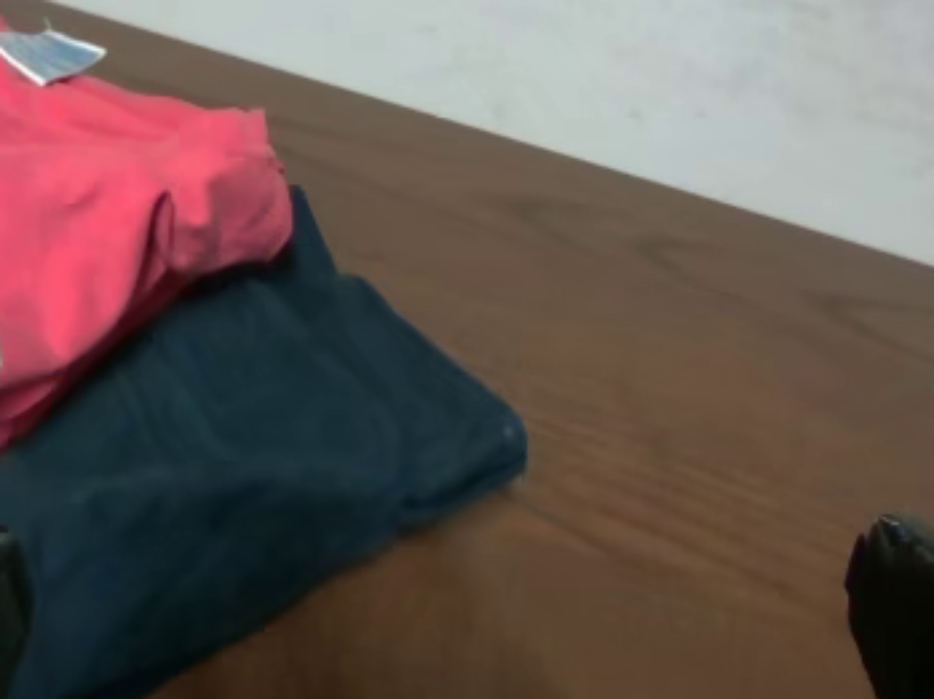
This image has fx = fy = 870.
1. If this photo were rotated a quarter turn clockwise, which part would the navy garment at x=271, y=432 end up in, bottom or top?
top
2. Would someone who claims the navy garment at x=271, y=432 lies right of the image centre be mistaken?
yes
